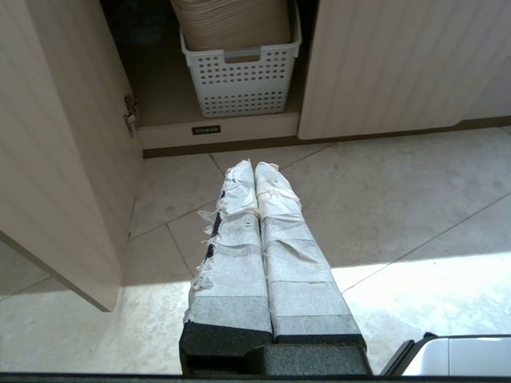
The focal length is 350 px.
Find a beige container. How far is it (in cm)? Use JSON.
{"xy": [225, 24], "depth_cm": 70.1}
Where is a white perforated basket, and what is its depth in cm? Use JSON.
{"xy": [241, 88], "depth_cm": 81.4}
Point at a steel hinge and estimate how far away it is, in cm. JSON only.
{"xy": [130, 100], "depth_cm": 79.7}
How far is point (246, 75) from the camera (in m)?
0.78
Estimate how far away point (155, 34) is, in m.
1.10
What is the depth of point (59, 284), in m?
0.76
